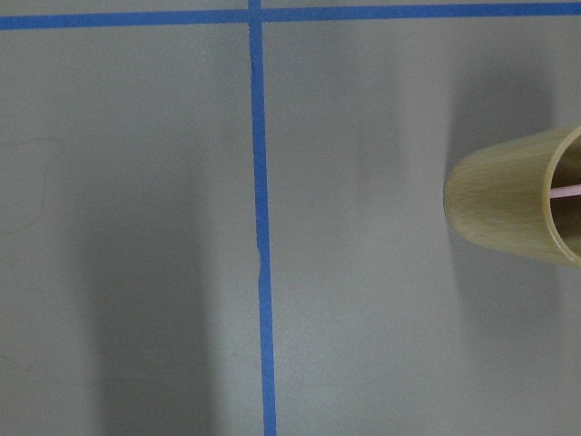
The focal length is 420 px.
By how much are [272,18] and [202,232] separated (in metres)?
0.176

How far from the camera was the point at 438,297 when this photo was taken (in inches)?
13.45

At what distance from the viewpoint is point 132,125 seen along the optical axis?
1.078 feet

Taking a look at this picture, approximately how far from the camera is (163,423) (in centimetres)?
33.9

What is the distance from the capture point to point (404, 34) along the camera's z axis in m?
0.332

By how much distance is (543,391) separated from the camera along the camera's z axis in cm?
34.8

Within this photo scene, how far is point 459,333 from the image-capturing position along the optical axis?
34.4 centimetres

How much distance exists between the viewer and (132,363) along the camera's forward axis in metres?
0.336

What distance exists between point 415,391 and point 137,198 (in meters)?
0.274

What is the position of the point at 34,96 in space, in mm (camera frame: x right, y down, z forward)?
(-200, -93, 325)

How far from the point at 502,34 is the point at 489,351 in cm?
25.6

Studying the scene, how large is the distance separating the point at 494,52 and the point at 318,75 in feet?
0.467

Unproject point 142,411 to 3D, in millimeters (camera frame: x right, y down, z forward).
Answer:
(-121, 158, 338)

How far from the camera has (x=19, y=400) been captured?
1.099ft

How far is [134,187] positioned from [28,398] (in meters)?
0.190

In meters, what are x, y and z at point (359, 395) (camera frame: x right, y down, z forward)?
(0.056, 0.146, 0.343)

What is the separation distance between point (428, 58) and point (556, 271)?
0.663ft

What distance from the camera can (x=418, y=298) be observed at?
0.341 meters
